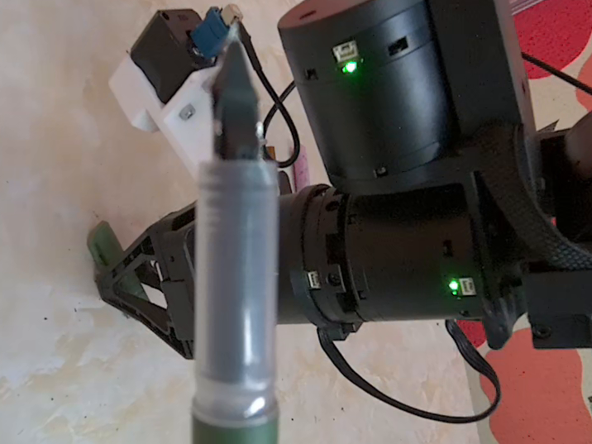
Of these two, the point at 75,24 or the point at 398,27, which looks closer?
the point at 398,27

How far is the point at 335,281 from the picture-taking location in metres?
0.225

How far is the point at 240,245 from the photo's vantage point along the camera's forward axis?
0.216 feet

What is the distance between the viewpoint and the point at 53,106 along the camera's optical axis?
315 millimetres

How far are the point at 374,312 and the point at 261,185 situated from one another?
0.546ft

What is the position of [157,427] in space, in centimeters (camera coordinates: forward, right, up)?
(31.6, -8.3, -11.4)

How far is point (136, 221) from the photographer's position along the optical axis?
345 mm

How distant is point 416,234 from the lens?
0.679 ft

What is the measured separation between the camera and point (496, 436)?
80.3 centimetres

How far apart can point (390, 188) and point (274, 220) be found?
12.9 cm

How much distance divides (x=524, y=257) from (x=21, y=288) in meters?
0.228

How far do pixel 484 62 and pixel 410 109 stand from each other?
2.4 cm

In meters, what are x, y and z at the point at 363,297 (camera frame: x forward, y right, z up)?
(0.222, 0.025, -0.028)

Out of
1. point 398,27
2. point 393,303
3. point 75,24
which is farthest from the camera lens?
point 75,24

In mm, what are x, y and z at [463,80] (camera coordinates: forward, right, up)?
(178, 49, 39)

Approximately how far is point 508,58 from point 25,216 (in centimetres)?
23.5

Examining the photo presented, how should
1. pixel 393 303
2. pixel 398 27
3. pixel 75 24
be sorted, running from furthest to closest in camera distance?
pixel 75 24 → pixel 393 303 → pixel 398 27

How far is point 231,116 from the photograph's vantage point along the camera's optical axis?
0.221 feet

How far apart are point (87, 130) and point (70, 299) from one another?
102 mm

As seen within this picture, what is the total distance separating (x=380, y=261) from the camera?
213 mm

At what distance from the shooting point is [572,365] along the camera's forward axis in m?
0.769
